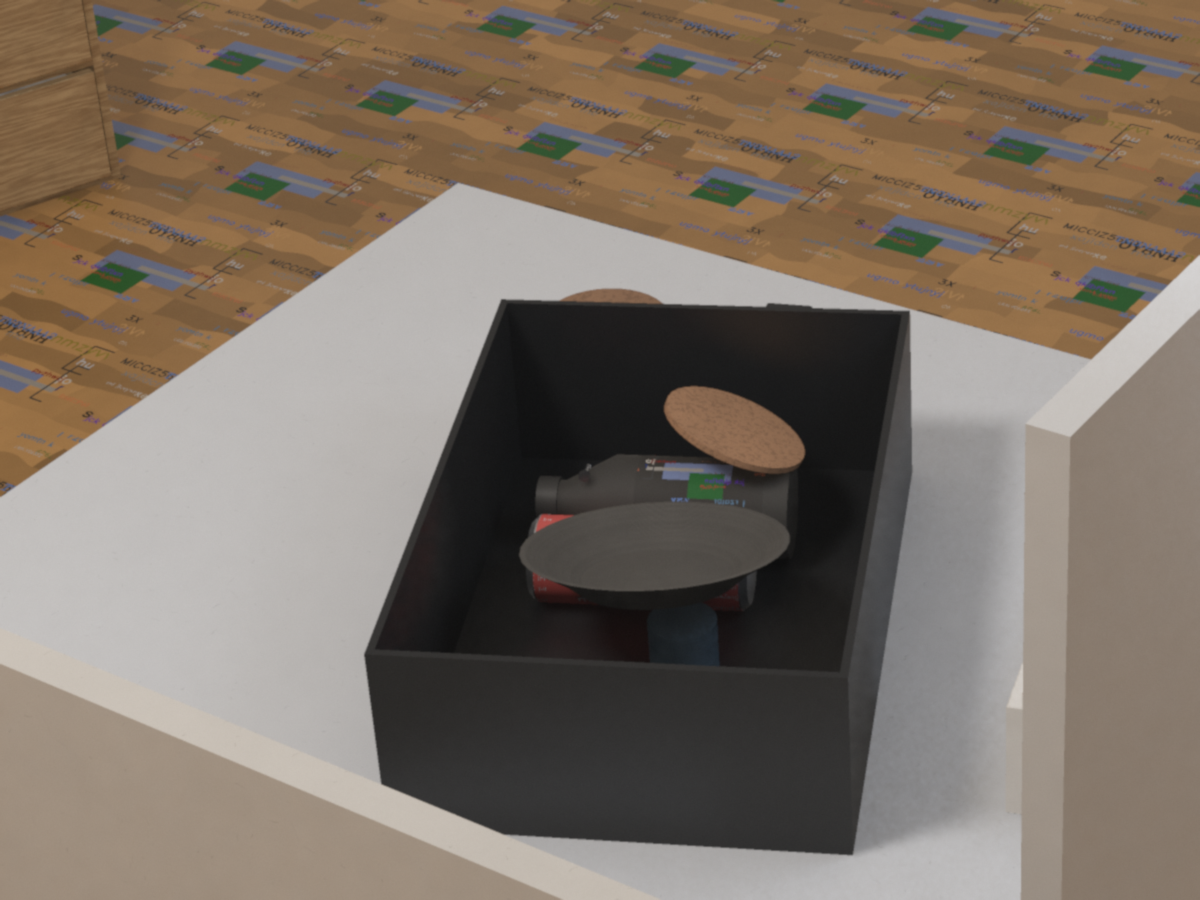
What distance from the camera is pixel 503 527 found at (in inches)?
77.57

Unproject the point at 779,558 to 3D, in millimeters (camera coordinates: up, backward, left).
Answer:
(-67, -1921, -111)

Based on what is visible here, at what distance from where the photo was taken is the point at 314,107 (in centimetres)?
392.5

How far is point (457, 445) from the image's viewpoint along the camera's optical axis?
1850 millimetres

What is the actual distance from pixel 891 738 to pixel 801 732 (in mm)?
138

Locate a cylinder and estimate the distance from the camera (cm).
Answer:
[684,635], 180.4 cm

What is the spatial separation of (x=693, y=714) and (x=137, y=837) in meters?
0.364

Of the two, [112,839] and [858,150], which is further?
[858,150]

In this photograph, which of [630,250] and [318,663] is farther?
[630,250]

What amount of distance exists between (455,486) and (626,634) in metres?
0.136

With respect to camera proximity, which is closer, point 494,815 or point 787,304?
point 494,815

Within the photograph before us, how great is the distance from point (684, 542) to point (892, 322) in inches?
8.14

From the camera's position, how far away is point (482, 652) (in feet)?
6.099

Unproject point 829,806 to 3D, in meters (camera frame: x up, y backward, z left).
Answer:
(-0.191, -1.669, -0.123)

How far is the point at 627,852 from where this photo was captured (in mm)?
1700

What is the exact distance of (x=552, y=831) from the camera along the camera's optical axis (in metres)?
1.712

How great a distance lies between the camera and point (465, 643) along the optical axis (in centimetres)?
186.8

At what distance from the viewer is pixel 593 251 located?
7.454 feet
